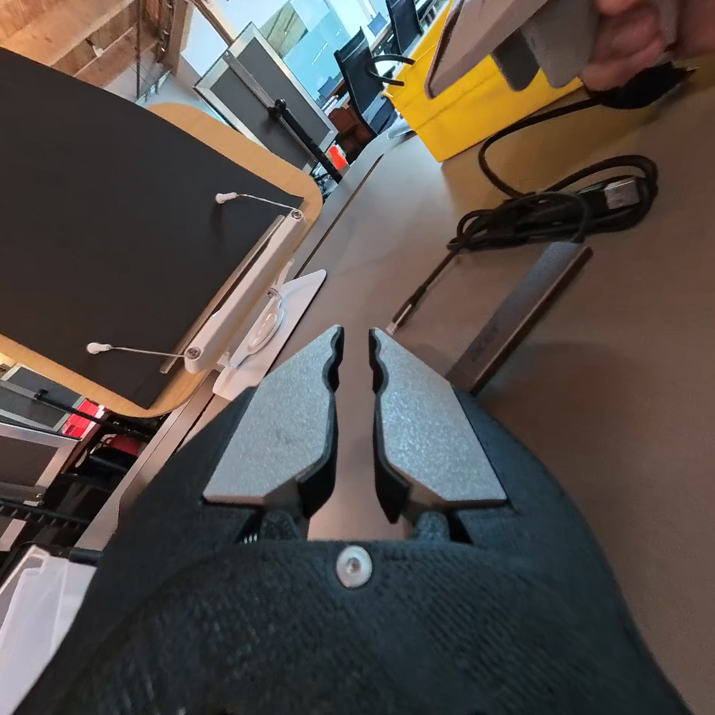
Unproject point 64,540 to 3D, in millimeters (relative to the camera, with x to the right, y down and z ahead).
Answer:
(-1193, 743, 1220)

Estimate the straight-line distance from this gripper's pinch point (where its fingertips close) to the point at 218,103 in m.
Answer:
0.897

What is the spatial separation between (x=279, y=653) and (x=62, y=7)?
6435 millimetres

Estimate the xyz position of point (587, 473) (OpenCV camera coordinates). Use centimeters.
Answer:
(8.9, 4.5, 11.7)

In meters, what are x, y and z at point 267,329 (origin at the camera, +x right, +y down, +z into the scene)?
(-0.132, -0.042, 0.443)

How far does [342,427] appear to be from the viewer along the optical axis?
229mm

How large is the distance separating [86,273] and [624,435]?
42.5 centimetres

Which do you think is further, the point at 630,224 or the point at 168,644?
the point at 630,224

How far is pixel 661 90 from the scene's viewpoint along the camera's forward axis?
17.4 cm

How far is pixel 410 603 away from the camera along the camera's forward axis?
46 mm

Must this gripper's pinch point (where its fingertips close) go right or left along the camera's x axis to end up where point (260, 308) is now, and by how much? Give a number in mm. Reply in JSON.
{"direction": "left", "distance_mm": 188}

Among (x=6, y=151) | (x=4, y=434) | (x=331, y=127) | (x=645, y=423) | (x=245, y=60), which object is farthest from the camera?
(x=331, y=127)

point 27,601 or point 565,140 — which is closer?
point 27,601

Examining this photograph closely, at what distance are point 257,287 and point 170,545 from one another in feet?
0.965

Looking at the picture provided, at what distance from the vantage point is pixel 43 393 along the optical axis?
4.698ft

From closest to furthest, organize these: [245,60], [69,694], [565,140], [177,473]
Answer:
1. [69,694]
2. [177,473]
3. [565,140]
4. [245,60]

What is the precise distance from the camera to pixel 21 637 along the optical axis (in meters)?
0.156

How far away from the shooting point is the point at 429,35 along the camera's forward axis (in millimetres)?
372

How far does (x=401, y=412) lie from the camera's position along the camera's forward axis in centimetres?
8.6

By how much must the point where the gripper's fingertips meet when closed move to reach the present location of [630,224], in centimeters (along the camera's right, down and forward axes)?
(14.6, -5.6, 0.8)

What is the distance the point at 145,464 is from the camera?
1.671ft

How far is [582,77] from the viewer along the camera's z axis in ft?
0.580

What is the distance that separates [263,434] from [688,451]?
0.140 meters

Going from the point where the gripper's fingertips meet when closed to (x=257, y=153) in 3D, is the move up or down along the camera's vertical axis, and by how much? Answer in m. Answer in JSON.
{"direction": "up", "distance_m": 0.240}

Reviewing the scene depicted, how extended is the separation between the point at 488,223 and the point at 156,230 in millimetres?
329

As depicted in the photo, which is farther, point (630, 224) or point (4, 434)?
point (4, 434)

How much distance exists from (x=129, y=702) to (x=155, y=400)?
291 mm
